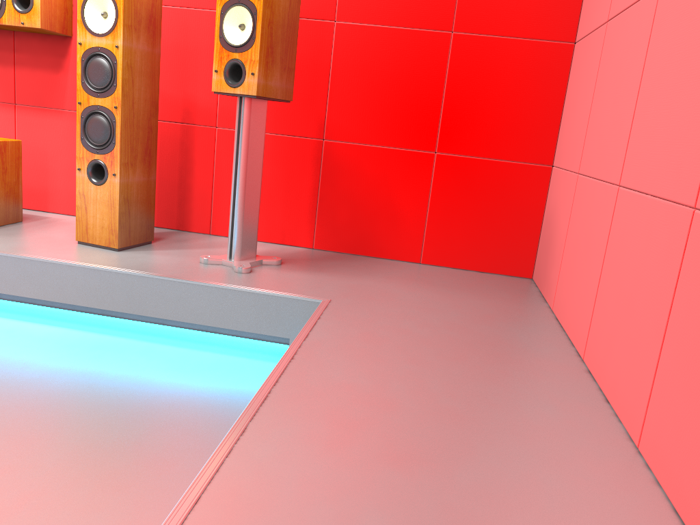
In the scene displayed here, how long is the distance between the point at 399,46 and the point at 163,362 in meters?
1.60

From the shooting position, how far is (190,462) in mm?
1466

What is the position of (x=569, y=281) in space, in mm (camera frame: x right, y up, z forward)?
(729, -62, 2010)

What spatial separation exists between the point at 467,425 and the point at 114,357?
49.9 inches

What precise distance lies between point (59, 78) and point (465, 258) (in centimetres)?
206

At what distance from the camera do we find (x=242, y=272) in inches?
88.9

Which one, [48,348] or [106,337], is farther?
[106,337]

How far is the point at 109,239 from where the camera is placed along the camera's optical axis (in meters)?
2.37

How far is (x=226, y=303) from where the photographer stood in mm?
2080

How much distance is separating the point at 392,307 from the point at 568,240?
2.18 ft

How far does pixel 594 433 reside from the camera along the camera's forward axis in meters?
1.29

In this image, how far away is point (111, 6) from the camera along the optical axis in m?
2.19

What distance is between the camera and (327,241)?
9.18 ft

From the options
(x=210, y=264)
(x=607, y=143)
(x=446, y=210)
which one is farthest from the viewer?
(x=446, y=210)

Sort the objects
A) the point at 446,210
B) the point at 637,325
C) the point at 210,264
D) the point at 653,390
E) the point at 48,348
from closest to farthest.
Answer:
1. the point at 653,390
2. the point at 637,325
3. the point at 48,348
4. the point at 210,264
5. the point at 446,210

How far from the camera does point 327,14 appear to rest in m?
2.59

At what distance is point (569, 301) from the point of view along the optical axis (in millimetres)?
1980

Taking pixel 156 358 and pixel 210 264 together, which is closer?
pixel 156 358

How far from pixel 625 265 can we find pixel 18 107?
275 cm

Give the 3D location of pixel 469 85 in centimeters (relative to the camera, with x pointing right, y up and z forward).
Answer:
(51, 75, 256)

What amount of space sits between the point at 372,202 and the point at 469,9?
90 centimetres

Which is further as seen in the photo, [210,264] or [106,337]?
[210,264]

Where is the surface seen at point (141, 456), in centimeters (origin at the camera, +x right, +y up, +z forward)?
(-51, -47, 147)
